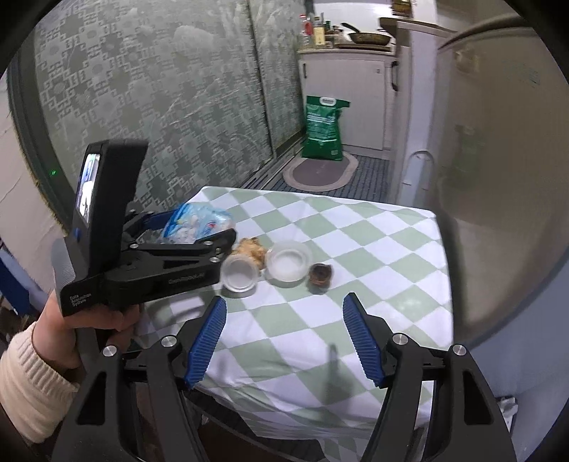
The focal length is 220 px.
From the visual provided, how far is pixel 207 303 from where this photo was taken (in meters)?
0.169

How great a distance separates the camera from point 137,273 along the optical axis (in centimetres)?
11.1

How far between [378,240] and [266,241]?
0.113 m

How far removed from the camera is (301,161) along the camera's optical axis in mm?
1325

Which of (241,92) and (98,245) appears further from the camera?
(241,92)

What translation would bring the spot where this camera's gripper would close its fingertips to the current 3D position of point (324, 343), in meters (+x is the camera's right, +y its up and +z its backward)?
(0.027, -0.034, -0.006)

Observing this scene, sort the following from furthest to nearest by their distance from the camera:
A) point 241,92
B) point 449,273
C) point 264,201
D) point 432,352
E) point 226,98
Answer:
point 241,92, point 226,98, point 264,201, point 449,273, point 432,352

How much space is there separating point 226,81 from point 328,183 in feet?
2.352

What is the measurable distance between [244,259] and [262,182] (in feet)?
3.120

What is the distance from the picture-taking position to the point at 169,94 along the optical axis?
475mm

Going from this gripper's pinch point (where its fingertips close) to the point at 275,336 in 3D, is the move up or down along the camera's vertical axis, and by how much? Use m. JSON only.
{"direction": "down", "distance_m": 0.031}

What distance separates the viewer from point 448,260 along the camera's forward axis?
175 millimetres

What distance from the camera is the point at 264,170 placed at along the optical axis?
1.065 m

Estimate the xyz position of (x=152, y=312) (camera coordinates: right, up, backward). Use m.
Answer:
(-0.120, -0.066, -0.165)

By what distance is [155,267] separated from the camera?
121 millimetres

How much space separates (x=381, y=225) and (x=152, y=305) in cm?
23.7

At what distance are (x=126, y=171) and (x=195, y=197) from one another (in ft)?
0.630

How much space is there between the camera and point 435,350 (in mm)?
66

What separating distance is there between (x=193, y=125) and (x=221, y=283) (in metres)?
0.637

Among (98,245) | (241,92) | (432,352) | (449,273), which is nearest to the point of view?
(432,352)

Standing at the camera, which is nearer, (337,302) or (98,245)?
(98,245)

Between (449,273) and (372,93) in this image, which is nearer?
(449,273)

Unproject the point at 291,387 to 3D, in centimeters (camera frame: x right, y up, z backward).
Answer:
(0.5, -9.7, -12.0)

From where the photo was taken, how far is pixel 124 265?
4.40 inches

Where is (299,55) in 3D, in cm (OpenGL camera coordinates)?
(10.0, 115.1, -100.4)

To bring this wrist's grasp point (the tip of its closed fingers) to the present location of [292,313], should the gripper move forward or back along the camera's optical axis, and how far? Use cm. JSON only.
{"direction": "forward", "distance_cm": 2.9}

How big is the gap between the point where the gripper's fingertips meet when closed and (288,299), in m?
0.042
